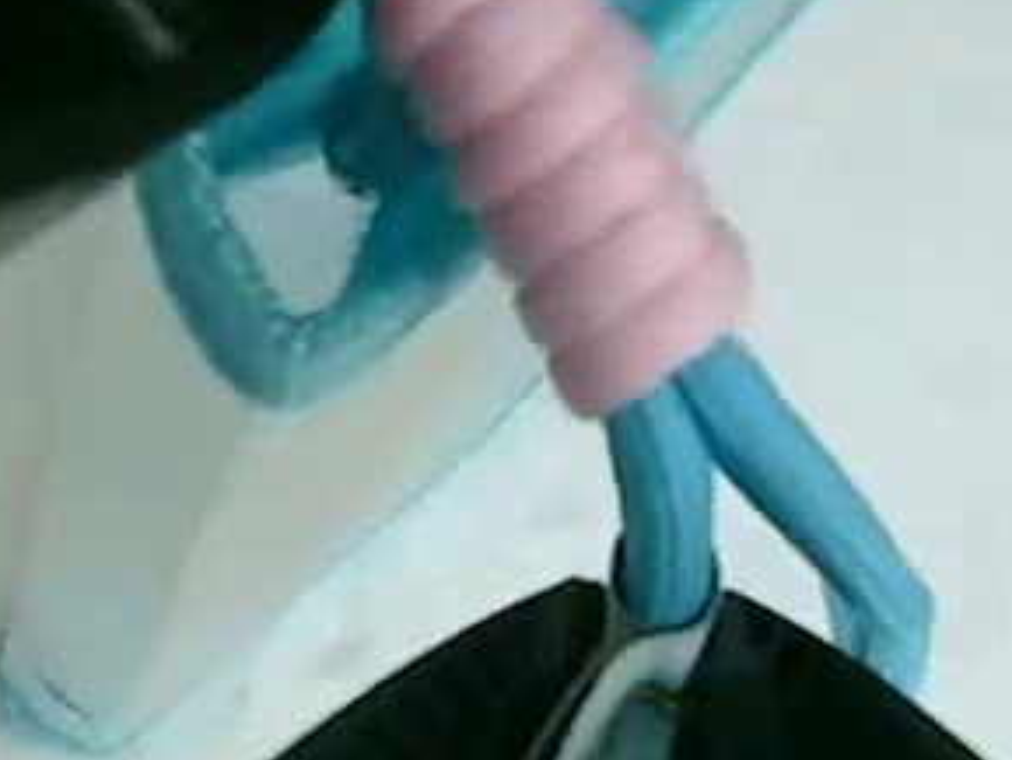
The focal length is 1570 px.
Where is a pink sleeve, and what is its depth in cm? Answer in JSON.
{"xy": [562, 187], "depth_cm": 11.4}
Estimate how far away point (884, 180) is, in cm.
37.6
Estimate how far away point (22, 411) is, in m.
0.291
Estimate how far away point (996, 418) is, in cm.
36.9
